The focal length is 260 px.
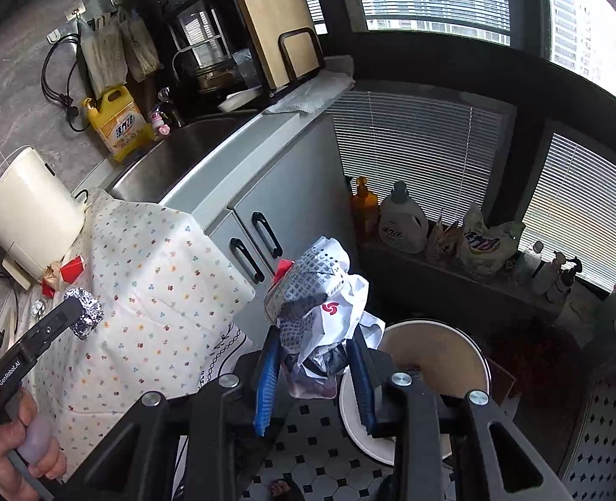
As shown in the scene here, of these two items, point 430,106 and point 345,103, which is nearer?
point 430,106

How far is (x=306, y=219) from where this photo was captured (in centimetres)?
59.1

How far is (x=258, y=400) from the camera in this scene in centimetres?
6.8

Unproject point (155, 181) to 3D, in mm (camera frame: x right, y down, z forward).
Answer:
(-422, -197, 627)

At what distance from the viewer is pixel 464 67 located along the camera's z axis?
388 millimetres

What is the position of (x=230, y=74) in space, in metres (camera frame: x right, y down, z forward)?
(-0.174, -0.397, 0.477)

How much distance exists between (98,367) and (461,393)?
0.58 meters

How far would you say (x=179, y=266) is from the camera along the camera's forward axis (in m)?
0.32

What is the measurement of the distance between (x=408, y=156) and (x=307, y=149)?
1.123 feet

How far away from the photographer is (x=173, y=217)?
32.0cm

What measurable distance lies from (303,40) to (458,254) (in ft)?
2.35

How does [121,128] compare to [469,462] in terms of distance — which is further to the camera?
[121,128]

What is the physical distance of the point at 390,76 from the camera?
507mm

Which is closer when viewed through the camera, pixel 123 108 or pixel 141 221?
pixel 141 221

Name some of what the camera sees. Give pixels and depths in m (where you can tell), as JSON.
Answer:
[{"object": "round tan bin", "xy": [441, 363], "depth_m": 0.453}, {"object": "cream-coloured appliance", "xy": [29, 222]}, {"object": "black-and-white tiled floor", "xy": [313, 454], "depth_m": 0.816}]

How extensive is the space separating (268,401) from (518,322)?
1021mm

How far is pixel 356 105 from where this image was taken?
642 millimetres

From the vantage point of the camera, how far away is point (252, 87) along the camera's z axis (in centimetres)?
47.9
